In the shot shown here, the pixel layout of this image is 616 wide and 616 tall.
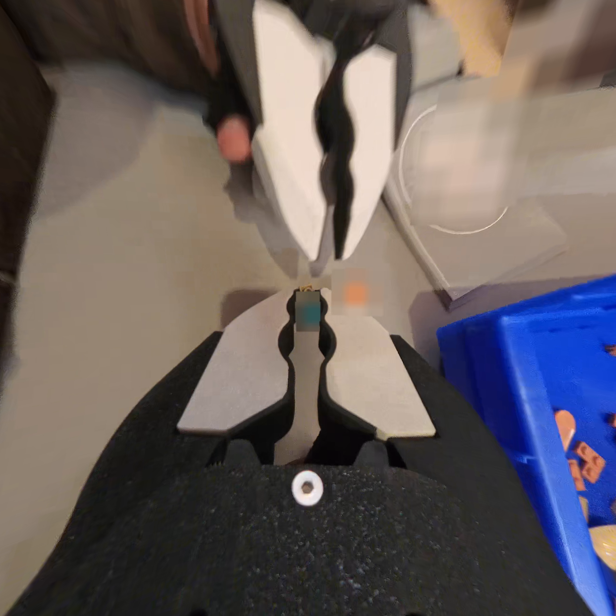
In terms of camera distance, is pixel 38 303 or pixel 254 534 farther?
pixel 38 303

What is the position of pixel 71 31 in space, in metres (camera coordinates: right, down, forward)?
(-0.184, -0.215, 0.201)

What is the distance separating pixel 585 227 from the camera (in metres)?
0.229

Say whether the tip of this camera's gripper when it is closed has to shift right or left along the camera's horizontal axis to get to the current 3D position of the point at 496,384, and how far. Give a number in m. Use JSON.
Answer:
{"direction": "right", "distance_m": 0.091}

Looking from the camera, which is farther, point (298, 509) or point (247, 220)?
point (247, 220)

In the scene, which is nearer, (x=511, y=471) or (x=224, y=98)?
(x=511, y=471)

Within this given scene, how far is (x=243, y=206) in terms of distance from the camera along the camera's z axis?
0.684 feet

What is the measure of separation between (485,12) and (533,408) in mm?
404

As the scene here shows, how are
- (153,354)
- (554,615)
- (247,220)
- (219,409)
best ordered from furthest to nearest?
(247,220)
(153,354)
(219,409)
(554,615)

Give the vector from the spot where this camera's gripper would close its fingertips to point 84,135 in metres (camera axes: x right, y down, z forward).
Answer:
(-0.181, -0.131, 0.065)

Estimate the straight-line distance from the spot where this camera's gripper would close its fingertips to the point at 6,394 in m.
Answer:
0.204

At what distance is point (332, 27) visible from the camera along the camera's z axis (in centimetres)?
11.3

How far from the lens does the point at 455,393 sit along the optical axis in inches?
2.92

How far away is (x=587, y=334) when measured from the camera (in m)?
0.174

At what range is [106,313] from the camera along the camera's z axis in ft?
0.596

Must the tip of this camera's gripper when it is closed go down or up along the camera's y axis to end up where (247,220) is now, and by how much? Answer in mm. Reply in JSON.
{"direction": "up", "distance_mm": 61}

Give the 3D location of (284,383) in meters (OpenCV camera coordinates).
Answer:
(-0.007, 0.022, 0.076)

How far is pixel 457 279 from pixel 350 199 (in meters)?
0.134

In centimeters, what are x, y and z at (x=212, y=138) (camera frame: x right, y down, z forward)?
(-8.1, -14.5, 22.1)

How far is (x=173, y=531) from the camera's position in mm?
44

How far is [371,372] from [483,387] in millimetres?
90

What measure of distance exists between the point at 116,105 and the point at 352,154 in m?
0.231

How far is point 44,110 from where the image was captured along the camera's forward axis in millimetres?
204

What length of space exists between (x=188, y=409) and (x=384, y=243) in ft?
0.619

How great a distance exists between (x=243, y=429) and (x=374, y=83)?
150 mm

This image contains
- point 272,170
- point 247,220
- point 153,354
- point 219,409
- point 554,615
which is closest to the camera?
point 554,615

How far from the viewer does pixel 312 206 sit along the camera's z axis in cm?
11.1
